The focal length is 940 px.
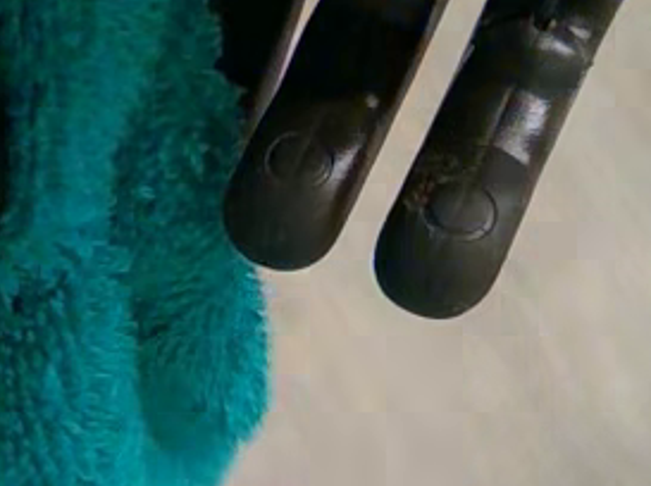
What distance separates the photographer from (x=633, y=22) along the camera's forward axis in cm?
73.3

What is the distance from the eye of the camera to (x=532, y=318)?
0.659 m

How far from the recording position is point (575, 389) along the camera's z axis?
633 mm

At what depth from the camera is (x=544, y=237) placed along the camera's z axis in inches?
26.82

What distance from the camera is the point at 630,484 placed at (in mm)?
602

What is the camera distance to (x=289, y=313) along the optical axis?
702mm

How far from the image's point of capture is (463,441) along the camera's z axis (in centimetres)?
63.5

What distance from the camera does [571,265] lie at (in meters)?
0.668
